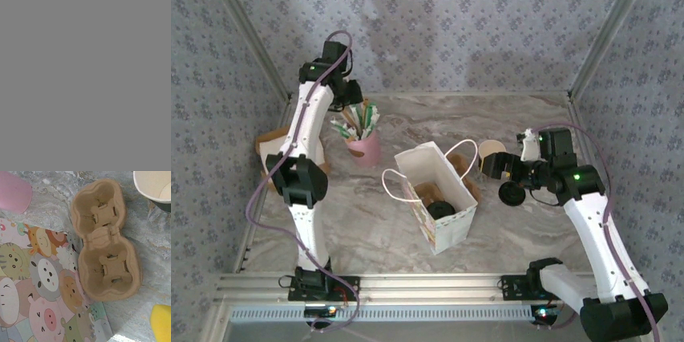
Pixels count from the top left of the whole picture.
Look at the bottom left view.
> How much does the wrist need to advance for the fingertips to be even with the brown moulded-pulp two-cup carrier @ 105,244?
about 19.7 centimetres
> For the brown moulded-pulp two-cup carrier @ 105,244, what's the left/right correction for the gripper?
right by 6.7 centimetres
